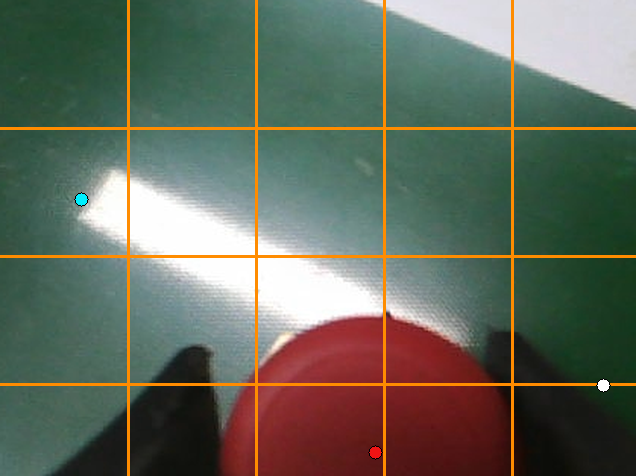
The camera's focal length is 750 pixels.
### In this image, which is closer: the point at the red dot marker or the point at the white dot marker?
The point at the red dot marker.

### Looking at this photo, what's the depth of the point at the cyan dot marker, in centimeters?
18.9 cm.

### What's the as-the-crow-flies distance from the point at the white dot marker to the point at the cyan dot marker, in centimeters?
13.0 cm.

